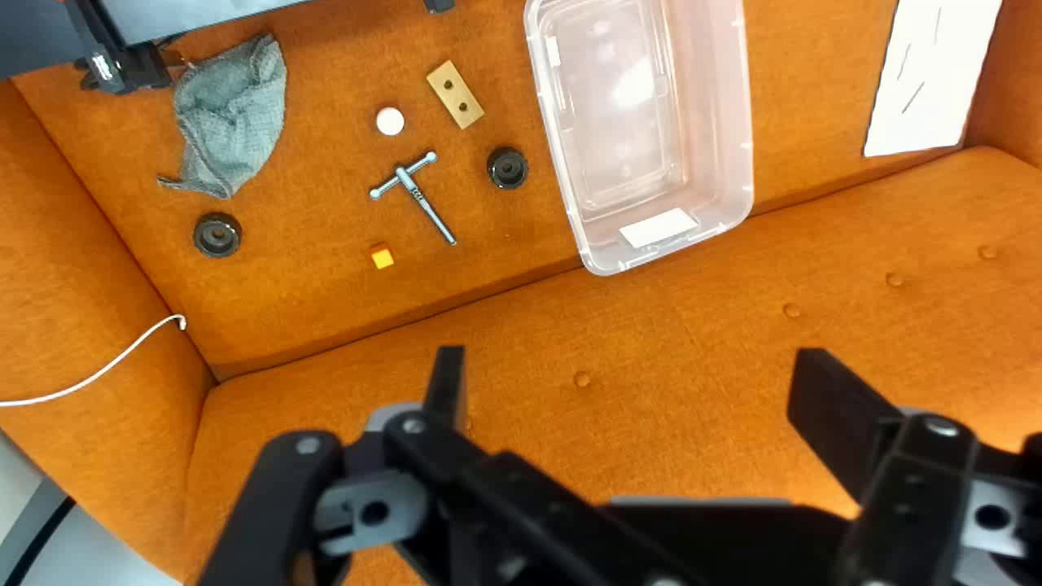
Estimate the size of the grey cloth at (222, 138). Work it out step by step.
True span ~ 19.9 cm
Opposite edges: (212, 195), (240, 45)
Apparent span = sqrt((240 - 212)**2 + (195 - 45)**2) = 153 px
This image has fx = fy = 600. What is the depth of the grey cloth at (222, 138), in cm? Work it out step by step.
Depth = focal length * true span / apparent span = 600 * 19.9 / 153 = 78.0 cm
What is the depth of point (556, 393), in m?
0.74
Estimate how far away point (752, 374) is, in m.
0.70
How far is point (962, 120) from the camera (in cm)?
92.6
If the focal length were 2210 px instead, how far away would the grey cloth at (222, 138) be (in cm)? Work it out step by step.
Depth = focal length * true span / apparent span = 2210 * 19.9 / 153 = 287.4 cm
